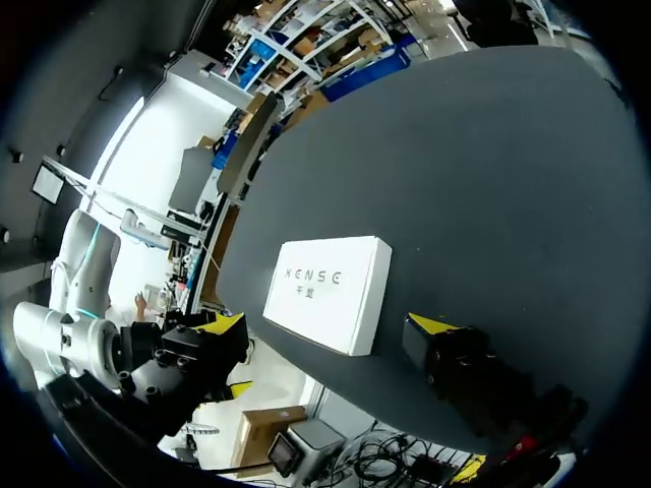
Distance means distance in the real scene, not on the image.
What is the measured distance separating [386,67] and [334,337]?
2387 mm

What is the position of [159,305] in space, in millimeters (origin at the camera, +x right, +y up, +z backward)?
(-2508, -907, -2363)

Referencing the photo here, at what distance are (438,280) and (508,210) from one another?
0.377 ft

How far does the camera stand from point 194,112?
8.400ft

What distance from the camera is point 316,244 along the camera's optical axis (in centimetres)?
30.3

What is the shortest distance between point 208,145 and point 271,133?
3.590 feet

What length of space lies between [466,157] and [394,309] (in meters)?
0.223

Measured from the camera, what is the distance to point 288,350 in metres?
0.333

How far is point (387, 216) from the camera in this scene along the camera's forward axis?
0.968 feet

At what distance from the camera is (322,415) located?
908 mm

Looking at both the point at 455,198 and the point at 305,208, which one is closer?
the point at 455,198

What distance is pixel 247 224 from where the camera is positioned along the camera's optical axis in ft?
2.210

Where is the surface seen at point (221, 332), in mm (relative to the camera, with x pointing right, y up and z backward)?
(-52, -43, -89)

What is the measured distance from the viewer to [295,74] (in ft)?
7.548

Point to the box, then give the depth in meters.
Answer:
[331,291], 0.256 meters

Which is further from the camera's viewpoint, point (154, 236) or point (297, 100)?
point (297, 100)

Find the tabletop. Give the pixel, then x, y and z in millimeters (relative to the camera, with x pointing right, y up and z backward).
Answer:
(488, 153), at (210, 120, -204)

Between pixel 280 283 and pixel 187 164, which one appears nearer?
pixel 280 283

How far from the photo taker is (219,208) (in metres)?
1.328
